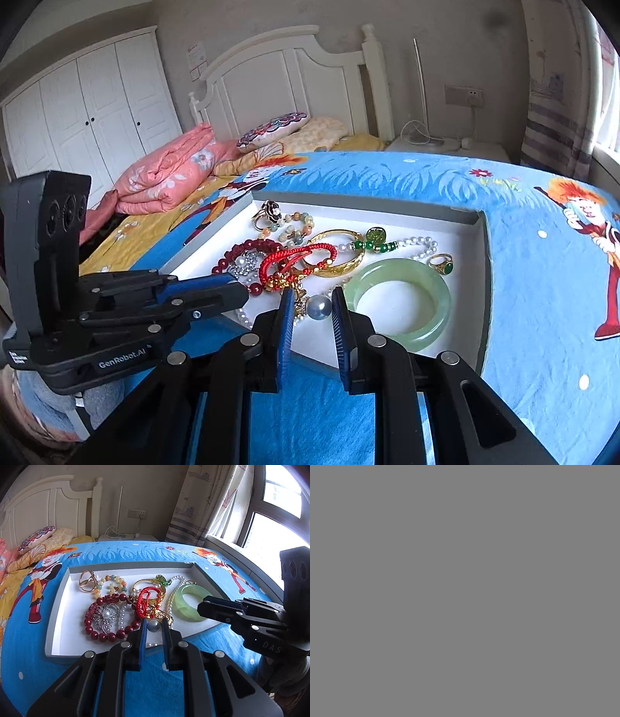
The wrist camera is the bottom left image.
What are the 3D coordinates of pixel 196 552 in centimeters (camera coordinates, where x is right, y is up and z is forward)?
(17.4, 16.7, 45.8)

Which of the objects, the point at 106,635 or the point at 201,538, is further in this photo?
the point at 201,538

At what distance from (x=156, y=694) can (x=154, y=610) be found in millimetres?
106

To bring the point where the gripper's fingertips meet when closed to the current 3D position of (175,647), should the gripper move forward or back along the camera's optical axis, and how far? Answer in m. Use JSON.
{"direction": "back", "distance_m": 0.053}

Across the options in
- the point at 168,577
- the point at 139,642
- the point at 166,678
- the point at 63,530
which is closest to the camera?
the point at 139,642

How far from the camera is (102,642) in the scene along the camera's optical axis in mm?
129

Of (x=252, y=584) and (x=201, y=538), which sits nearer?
(x=252, y=584)

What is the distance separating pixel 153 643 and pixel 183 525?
2.939 ft

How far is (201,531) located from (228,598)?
613mm

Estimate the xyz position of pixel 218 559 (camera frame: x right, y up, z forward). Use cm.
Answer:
(28.6, 14.9, 46.7)

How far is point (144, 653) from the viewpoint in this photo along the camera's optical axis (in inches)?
3.21

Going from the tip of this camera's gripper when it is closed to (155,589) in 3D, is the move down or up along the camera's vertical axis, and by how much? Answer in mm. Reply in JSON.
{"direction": "up", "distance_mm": 39}

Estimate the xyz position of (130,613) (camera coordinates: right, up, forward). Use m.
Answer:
(-0.035, -0.031, 0.169)

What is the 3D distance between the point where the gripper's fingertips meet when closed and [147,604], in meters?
0.04

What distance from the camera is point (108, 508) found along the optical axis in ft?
2.60

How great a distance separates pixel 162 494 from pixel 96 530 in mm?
686

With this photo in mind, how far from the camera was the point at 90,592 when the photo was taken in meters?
0.19

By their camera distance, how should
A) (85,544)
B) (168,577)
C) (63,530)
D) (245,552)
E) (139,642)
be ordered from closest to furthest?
1. (139,642)
2. (168,577)
3. (85,544)
4. (245,552)
5. (63,530)

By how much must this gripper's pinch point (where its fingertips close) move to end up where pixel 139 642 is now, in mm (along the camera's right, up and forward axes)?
(-11, -2, -48)

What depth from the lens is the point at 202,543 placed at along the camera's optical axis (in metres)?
0.68

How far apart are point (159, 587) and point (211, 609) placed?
11.3 cm

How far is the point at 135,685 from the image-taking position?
0.332 feet

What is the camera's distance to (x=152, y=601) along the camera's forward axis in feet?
0.59

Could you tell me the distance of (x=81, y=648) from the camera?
115 mm

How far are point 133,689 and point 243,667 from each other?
17.0cm

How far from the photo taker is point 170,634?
0.299 ft

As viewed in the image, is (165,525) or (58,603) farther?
(165,525)
